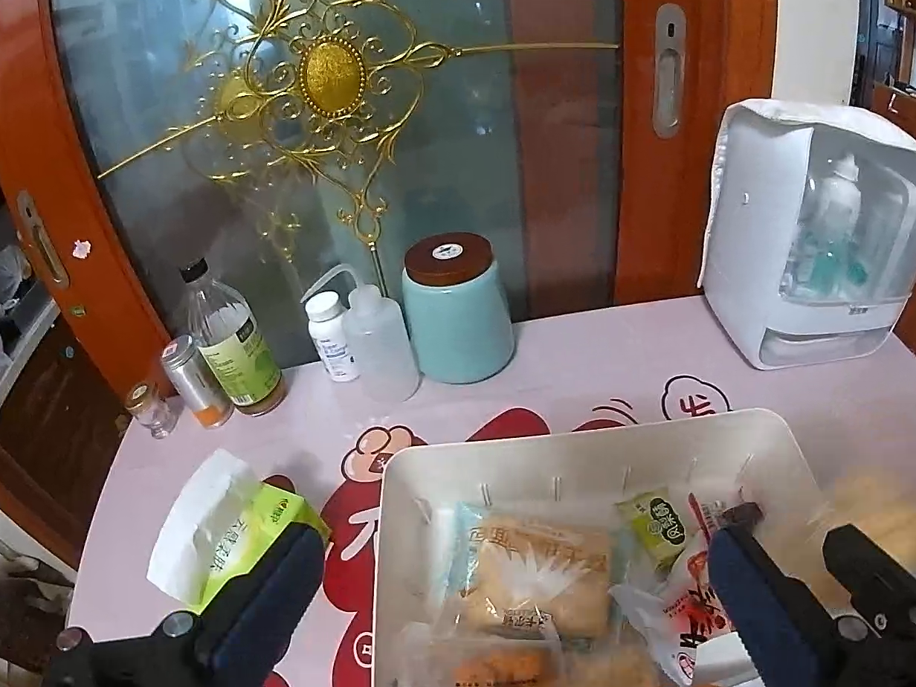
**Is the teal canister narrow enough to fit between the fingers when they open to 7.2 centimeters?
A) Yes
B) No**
B

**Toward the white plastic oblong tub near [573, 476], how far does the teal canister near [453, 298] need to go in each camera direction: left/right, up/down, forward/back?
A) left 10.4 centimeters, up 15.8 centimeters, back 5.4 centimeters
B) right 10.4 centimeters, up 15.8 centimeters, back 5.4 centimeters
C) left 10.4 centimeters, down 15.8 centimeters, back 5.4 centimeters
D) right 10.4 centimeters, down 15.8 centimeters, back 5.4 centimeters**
D

